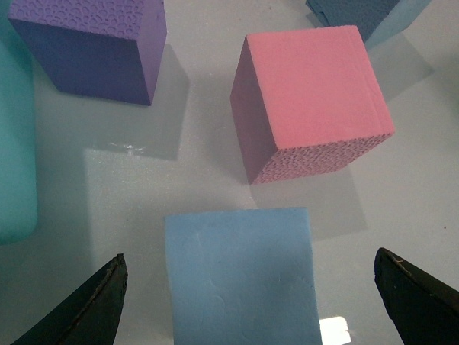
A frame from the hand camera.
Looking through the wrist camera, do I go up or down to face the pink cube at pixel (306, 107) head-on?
up
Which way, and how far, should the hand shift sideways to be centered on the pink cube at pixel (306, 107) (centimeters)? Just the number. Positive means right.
3.4
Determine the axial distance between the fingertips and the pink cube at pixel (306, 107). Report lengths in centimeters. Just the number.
6.2
